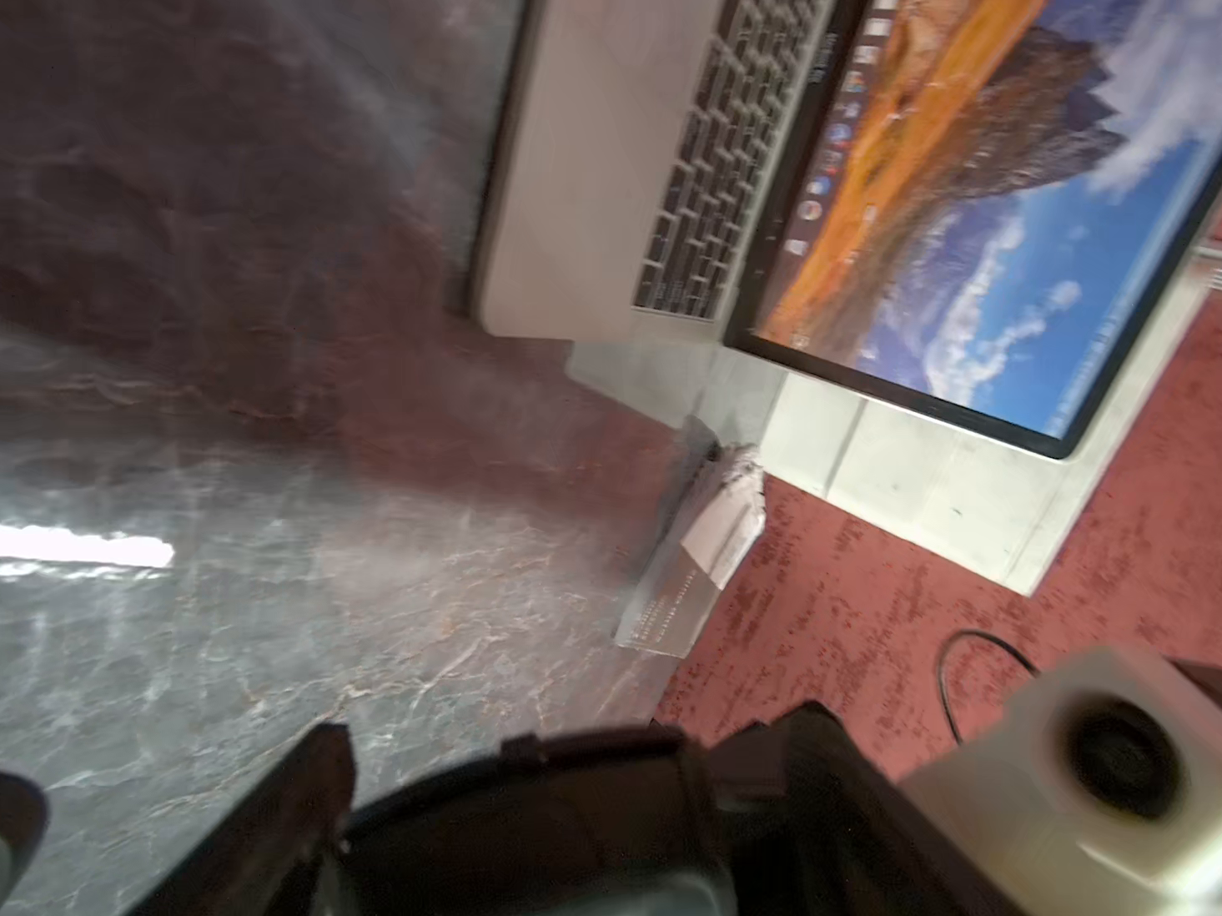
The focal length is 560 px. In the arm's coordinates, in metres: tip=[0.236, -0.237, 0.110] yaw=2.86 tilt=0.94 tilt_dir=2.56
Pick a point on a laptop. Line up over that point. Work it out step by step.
Laptop: pixel (878, 158)
Spot straight below the gripper: (259, 482)
Offset right in the picture ≈ 0.325 m
Offset up in the picture ≈ 0.006 m
Picture right, in the arm's axes = (cos(yaw), sin(yaw)) = (cos(2.86), sin(2.86)) = (-0.961, 0.278)
Picture up, in the arm's axes = (-sin(yaw), cos(yaw)) = (-0.278, -0.961)
Move = offset right × picture right + offset up × picture up = 0.325 × (-0.961, 0.278) + 0.006 × (-0.278, -0.961) = (-0.314, 0.085) m
Goal = tip + move = (0.236, -0.237) + (-0.314, 0.085) = (-0.078, -0.152) m
Length of the move = √((-0.314)² + 0.085²) = 0.325 m
Lined up already (within 0.02 m)? 0.325 ≥ 0.02, so no
